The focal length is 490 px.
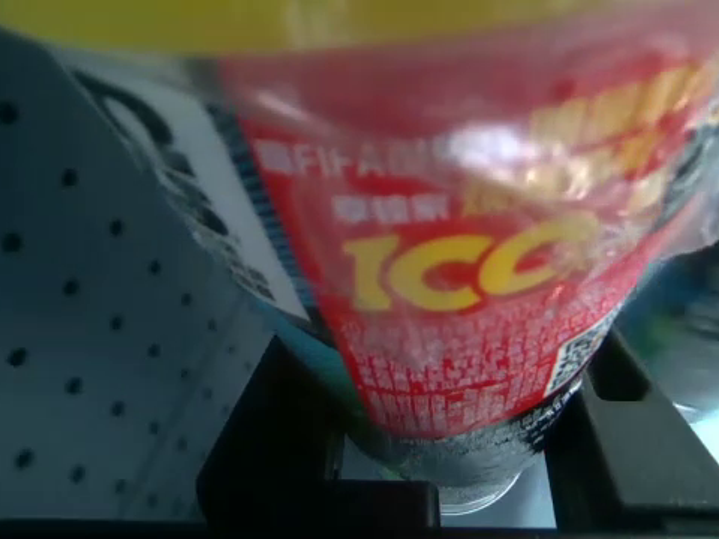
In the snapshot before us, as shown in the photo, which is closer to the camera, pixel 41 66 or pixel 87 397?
pixel 41 66

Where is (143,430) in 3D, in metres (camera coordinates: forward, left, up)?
(0.209, 0.089, -0.067)

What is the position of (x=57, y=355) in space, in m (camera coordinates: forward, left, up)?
(0.164, 0.097, -0.028)

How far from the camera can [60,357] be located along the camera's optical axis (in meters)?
0.166

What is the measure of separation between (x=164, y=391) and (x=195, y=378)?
2.0 cm

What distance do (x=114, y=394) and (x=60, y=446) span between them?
2.4 centimetres

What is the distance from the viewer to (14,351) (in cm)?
15.4

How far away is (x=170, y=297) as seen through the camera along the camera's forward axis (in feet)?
0.676

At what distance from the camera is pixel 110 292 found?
0.585ft

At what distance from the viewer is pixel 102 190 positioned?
0.166 metres

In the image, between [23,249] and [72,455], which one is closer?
[23,249]

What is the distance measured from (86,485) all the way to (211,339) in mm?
76

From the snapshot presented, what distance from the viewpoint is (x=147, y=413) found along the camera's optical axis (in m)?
0.210

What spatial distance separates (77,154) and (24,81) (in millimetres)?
24

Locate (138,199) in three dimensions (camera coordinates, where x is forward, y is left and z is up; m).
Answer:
(0.181, 0.078, 0.025)

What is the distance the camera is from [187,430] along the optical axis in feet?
0.776

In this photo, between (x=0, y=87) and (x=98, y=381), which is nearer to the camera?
(x=0, y=87)

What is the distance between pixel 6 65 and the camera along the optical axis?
0.431 feet

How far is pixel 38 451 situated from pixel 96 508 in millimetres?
44

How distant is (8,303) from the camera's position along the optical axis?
0.479 ft
